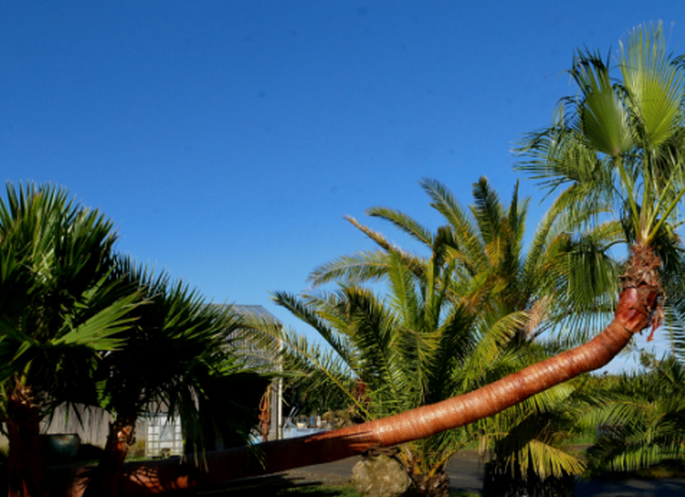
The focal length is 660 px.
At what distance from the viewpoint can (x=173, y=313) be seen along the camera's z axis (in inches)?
204

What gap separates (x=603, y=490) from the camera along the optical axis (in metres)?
14.0

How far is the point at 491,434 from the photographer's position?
771cm

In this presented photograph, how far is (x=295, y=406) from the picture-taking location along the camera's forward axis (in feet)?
30.0

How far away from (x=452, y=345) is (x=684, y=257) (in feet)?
8.47

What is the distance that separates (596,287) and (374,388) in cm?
273

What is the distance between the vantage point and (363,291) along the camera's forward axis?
23.8ft

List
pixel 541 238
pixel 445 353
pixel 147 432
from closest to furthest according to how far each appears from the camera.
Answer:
pixel 445 353, pixel 541 238, pixel 147 432

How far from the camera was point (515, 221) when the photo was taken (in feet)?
34.4

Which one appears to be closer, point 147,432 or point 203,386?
point 203,386

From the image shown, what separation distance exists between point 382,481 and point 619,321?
279 cm

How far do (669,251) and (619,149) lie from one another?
1.22m

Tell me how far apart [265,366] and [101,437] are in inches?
558

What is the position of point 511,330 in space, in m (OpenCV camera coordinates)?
(1.93, 0.94, 7.43)

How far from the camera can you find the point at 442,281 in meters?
8.50

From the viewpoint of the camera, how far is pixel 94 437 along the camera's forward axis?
17.7 metres

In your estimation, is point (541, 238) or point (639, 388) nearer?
point (639, 388)

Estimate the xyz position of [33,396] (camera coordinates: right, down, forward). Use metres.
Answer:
(-2.11, 1.02, 4.59)

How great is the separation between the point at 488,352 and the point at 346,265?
5455 millimetres

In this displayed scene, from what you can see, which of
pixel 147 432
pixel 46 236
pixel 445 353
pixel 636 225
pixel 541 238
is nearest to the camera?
pixel 46 236

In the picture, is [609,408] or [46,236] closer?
[46,236]

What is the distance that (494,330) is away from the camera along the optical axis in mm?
7260

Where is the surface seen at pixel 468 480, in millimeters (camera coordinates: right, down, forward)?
(2926, 5377, 15122)
